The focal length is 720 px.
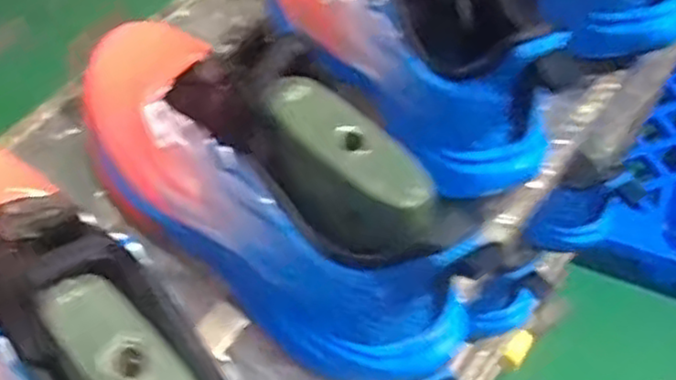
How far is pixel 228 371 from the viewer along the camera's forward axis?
37.1cm

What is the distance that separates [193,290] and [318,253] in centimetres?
11.6

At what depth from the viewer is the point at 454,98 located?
0.389 metres

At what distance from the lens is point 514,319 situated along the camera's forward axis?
593mm

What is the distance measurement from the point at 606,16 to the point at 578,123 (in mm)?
69

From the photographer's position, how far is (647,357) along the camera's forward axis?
5.134 ft

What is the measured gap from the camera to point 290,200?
1.056 ft

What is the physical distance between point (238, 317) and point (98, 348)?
0.146m

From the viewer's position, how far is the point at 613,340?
5.200ft

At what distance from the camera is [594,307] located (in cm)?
157.0

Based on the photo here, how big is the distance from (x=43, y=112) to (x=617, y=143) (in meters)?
0.579

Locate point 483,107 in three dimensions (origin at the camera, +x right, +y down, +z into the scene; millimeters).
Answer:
(73, -41, 383)

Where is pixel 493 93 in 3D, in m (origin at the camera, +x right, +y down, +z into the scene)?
(0.078, -0.048, 0.381)

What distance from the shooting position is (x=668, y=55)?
30.85 inches

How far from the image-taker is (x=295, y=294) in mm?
346

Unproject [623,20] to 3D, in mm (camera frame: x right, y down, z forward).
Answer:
(176, -104, 480)
